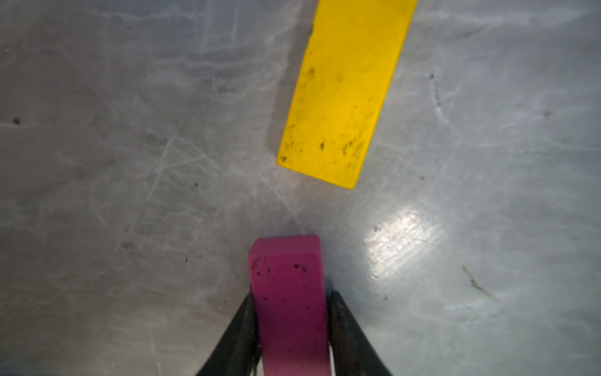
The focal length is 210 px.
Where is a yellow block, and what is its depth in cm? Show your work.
Position in the image: (360, 29)
Edges: (301, 68), (385, 95)
Span in the image = √((385 − 301)² + (95 − 68)²) = 88 px
Actual span ≈ 2.9 cm
Depth = focal length × actual span ÷ span in the image = 210 × 2.9 ÷ 88 = 6.9 cm
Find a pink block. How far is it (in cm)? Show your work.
Position in the image: (285, 260)
Edges: (255, 310), (325, 304)
Span in the image = √((325 − 255)² + (310 − 304)²) = 70 px
Actual span ≈ 2.7 cm
Depth = focal length × actual span ÷ span in the image = 210 × 2.7 ÷ 70 = 8.1 cm
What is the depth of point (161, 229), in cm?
10.0
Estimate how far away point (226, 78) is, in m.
0.09
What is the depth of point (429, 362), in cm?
9.7
